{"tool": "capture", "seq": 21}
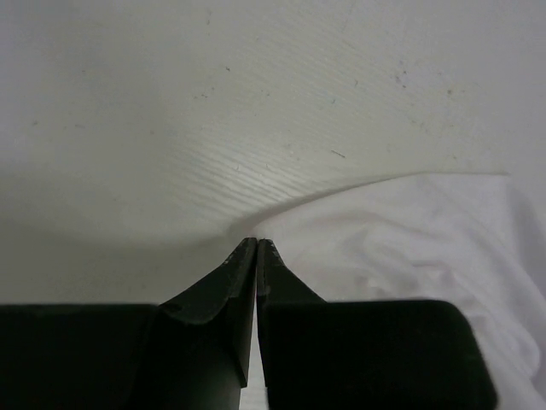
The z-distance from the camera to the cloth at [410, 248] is twenty-one centimetres.
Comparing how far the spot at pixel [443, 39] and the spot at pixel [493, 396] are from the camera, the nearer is the spot at pixel [493, 396].
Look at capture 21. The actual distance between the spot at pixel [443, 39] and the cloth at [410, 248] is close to fourteen centimetres.
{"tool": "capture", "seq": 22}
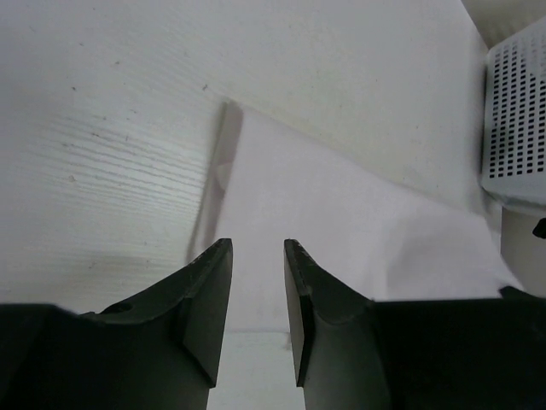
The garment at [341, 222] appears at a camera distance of thirty-one centimetres.
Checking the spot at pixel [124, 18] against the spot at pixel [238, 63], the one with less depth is the spot at pixel [124, 18].
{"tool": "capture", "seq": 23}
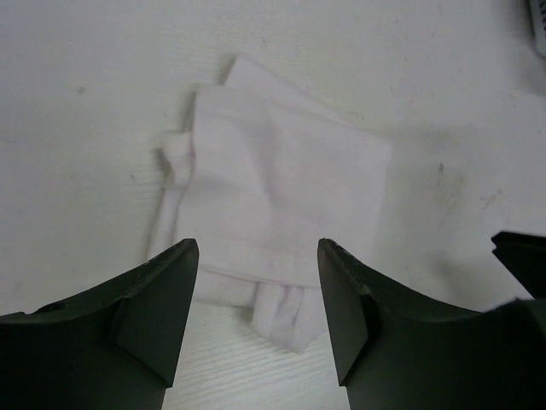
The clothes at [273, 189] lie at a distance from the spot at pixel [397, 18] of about twenty-five centimetres.
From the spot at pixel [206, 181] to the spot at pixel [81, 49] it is twelve centimetres.
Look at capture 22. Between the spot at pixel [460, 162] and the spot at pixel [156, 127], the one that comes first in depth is the spot at pixel [156, 127].
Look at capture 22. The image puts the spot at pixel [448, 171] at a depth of forty-nine centimetres.
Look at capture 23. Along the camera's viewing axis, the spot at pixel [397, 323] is six centimetres out.
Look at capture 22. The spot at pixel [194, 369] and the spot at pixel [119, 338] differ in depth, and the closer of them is the spot at pixel [119, 338].
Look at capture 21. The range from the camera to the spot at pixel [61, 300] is fourteen centimetres.
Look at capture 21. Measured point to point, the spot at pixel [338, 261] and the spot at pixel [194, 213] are nine centimetres apart.
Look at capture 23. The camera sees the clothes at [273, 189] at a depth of twenty-five centimetres.
